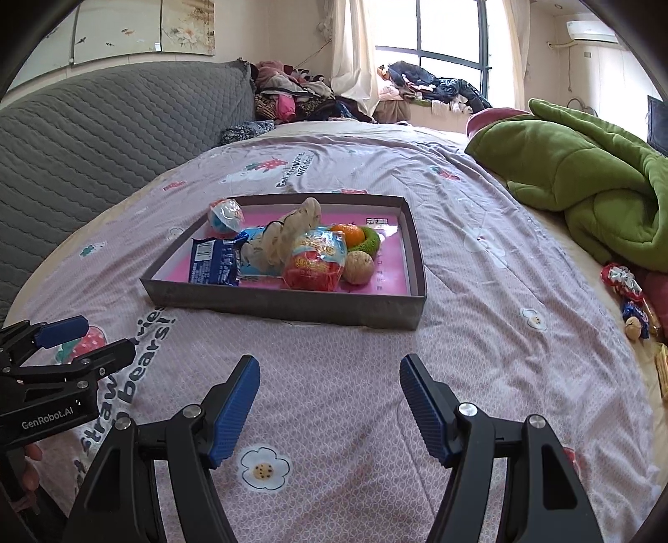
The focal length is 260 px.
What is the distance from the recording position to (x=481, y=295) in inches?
9.17

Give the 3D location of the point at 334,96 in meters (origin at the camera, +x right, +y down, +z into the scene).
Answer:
(0.023, -1.721, 1.772)

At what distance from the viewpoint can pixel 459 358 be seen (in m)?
0.184

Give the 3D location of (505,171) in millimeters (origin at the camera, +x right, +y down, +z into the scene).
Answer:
(481, -334, 530)

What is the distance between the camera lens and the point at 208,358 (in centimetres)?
18.7

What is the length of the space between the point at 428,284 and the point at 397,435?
6.29 inches

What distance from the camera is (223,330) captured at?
0.702 ft

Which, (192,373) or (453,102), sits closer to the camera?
(192,373)

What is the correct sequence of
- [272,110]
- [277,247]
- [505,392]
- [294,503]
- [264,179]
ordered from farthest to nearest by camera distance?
[272,110]
[264,179]
[277,247]
[505,392]
[294,503]

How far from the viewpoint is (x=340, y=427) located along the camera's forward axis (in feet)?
0.492

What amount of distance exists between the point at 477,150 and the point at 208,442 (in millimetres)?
866

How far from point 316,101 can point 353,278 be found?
6.426 ft

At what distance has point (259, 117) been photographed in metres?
1.458

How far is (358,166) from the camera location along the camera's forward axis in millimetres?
554

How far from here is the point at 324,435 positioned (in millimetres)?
146

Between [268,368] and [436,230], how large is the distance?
0.963 feet

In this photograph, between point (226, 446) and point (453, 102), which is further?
point (453, 102)

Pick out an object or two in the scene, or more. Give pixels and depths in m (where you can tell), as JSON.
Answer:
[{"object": "red wrapped toy egg", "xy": [317, 261], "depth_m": 0.213}, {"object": "shallow grey box", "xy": [288, 303], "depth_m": 0.214}, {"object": "green ring", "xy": [372, 242]}, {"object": "green blanket", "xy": [585, 184]}, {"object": "blue-white wrapped egg", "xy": [226, 215], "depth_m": 0.318}, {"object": "blue snack packet", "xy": [213, 261], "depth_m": 0.236}]
